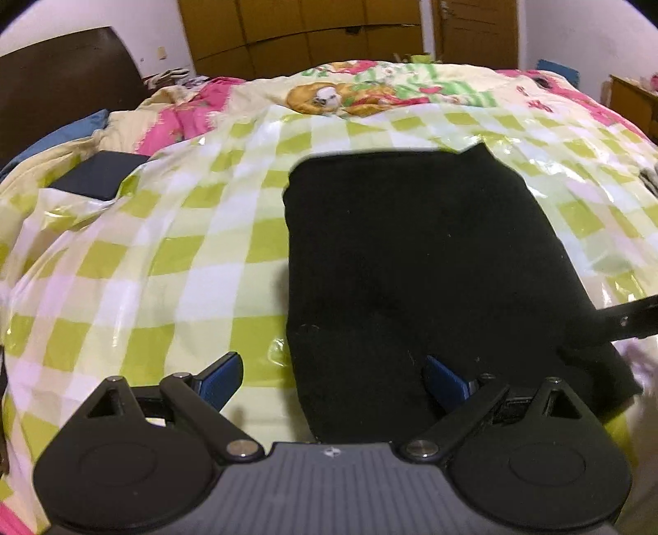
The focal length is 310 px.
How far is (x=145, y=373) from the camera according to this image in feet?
0.696

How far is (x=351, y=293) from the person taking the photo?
166 millimetres

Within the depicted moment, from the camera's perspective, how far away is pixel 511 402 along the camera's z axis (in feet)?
0.278

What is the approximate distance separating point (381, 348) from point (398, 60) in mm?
2359

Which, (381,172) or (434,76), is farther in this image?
(434,76)

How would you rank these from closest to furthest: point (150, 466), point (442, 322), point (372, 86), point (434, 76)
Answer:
point (150, 466)
point (442, 322)
point (372, 86)
point (434, 76)

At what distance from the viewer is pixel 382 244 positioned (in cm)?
18.3

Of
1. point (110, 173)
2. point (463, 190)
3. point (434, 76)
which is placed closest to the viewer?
point (463, 190)

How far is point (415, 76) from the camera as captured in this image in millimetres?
800

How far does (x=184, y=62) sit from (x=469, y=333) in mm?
2504

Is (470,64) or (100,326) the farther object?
(470,64)

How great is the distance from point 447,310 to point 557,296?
8.6 cm

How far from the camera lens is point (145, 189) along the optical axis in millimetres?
400

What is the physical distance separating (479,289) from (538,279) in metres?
0.050

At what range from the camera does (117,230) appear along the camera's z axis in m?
0.331

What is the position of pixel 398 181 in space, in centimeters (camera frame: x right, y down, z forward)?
(5.1, -7.4, 21.0)

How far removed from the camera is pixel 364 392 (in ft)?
0.438

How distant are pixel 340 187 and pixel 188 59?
2.480 m

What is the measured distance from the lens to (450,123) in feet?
1.549

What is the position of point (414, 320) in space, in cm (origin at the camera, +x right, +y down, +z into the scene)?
(4.7, 1.9, 15.9)

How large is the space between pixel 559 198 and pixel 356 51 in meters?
2.222

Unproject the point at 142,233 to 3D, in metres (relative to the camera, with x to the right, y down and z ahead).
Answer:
(-0.237, -0.065, 0.336)

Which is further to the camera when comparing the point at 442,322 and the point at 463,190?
the point at 463,190
